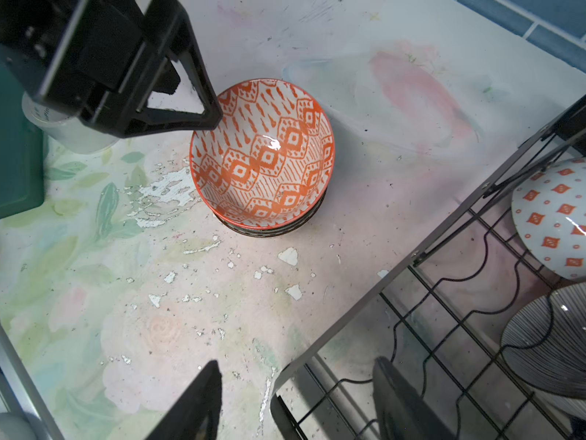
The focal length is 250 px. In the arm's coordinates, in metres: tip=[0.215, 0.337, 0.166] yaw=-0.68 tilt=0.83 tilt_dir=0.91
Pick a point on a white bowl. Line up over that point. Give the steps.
White bowl: at (577, 204)
Where the gripper would land: (296, 347)
Error right in the picture ≈ 0.239 m
Error up in the picture ≈ 0.105 m
Picture right, in the arm's axes = (cos(yaw), sin(yaw)) = (cos(-0.68), sin(-0.68)) = (0.778, -0.629)
Picture up, in the arm's axes = (-sin(yaw), cos(yaw)) = (0.629, 0.778)
Move = error right · picture right + error up · picture up = 0.239 · (0.778, -0.629) + 0.105 · (0.629, 0.778) = (0.252, -0.069) m
Goal = tip + move = (0.215, 0.337) + (0.252, -0.069) = (0.467, 0.268) m
Distance to move = √(0.252² + (-0.069)²) = 0.261 m
Lined up already (within 0.02 m)? 0.261 ≥ 0.02, so no
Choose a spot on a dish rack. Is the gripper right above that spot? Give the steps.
Dish rack: at (408, 297)
Where the gripper would land: (296, 347)
Error right in the picture ≈ 0.115 m
Error up in the picture ≈ 0.043 m
Picture right, in the arm's axes = (cos(yaw), sin(yaw)) = (cos(-0.68), sin(-0.68)) = (0.778, -0.629)
Picture up, in the arm's axes = (-sin(yaw), cos(yaw)) = (0.629, 0.778)
Move = error right · picture right + error up · picture up = 0.115 · (0.778, -0.629) + 0.043 · (0.629, 0.778) = (0.117, -0.039) m
Goal = tip + move = (0.215, 0.337) + (0.117, -0.039) = (0.332, 0.298) m
Distance to move = √(0.117² + (-0.039)²) = 0.123 m
Lined up (within 0.02 m)? 0.123 ≥ 0.02, so no
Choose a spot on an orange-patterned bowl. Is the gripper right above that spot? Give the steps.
Orange-patterned bowl: at (262, 162)
Where the gripper would land: (296, 347)
Error right in the picture ≈ -0.031 m
Error up in the picture ≈ 0.160 m
Picture right, in the arm's axes = (cos(yaw), sin(yaw)) = (cos(-0.68), sin(-0.68)) = (0.778, -0.629)
Picture up, in the arm's axes = (-sin(yaw), cos(yaw)) = (0.629, 0.778)
Move = error right · picture right + error up · picture up = -0.031 · (0.778, -0.629) + 0.160 · (0.629, 0.778) = (0.077, 0.144) m
Goal = tip + move = (0.215, 0.337) + (0.077, 0.144) = (0.292, 0.481) m
Distance to move = √(0.077² + 0.144²) = 0.163 m
Lined up (within 0.02 m)? 0.163 ≥ 0.02, so no
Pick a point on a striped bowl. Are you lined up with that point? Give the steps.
Striped bowl: at (579, 369)
Where the gripper would land: (296, 347)
Error right in the picture ≈ 0.229 m
Error up in the picture ≈ -0.016 m
Picture right, in the arm's axes = (cos(yaw), sin(yaw)) = (cos(-0.68), sin(-0.68)) = (0.778, -0.629)
Picture up, in the arm's axes = (-sin(yaw), cos(yaw)) = (0.629, 0.778)
Move = error right · picture right + error up · picture up = 0.229 · (0.778, -0.629) + (-0.016) · (0.629, 0.778) = (0.168, -0.156) m
Goal = tip + move = (0.215, 0.337) + (0.168, -0.156) = (0.383, 0.181) m
Distance to move = √(0.168² + (-0.156)²) = 0.229 m
Lined up (within 0.02 m)? 0.229 ≥ 0.02, so no
